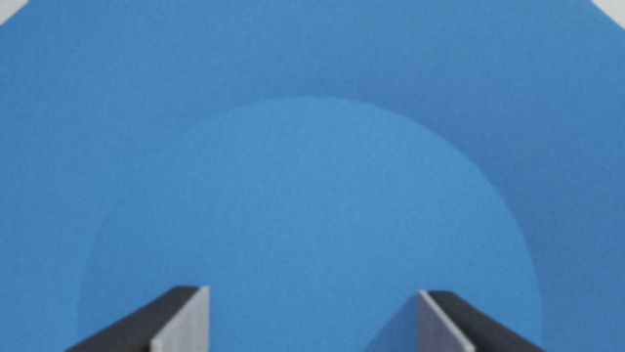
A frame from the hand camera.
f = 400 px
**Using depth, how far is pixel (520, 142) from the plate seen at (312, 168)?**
0.062 meters

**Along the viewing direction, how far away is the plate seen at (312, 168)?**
0.124 meters

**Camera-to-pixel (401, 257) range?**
0.124 meters

